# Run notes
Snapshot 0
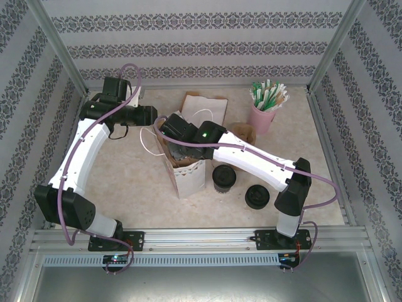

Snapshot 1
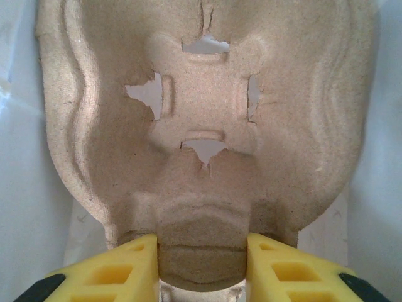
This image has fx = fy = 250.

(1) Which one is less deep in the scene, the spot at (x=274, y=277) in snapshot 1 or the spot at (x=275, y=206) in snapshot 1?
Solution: spot at (x=274, y=277) in snapshot 1
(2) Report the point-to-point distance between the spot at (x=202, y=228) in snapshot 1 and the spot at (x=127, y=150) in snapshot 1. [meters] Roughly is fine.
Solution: 0.04
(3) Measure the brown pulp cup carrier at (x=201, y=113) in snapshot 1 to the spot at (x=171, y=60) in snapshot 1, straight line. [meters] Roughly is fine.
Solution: 0.02
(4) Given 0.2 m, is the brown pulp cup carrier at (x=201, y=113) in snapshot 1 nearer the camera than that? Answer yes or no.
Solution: yes
